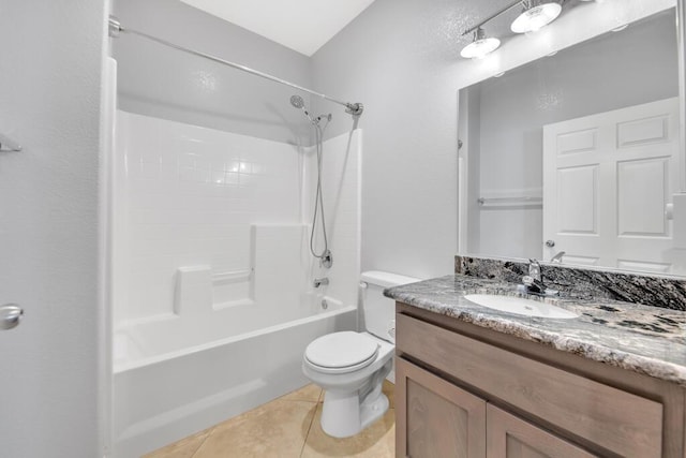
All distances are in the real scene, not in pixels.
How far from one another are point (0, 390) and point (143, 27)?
2202 mm

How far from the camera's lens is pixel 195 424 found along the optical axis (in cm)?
143

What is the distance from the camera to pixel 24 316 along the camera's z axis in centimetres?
82

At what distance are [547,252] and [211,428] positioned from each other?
1879mm

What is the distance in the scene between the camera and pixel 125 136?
185cm

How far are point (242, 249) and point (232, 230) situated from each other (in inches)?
7.2

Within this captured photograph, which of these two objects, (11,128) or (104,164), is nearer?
(11,128)

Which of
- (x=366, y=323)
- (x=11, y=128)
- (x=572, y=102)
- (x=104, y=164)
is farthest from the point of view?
(x=366, y=323)

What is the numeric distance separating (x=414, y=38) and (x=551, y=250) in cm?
146

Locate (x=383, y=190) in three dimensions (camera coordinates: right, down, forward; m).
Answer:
(0.28, -0.27, 1.94)

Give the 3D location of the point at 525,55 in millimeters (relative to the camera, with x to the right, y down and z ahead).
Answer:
(832, -791, 1255)

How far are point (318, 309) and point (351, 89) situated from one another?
73.5 inches

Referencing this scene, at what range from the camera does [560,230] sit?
117 cm

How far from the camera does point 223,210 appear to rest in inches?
88.1

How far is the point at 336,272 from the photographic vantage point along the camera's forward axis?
2352mm

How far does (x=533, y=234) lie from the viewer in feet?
4.10

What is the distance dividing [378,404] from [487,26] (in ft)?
6.92

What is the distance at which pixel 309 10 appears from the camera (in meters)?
2.07

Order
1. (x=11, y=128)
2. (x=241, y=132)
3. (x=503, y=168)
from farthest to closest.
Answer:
(x=241, y=132) > (x=503, y=168) > (x=11, y=128)

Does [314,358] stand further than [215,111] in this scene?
No

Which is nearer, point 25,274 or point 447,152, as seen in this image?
point 25,274

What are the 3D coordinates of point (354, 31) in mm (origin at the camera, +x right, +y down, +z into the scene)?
(89, -1555, 2172)

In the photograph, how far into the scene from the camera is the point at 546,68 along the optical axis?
3.94ft
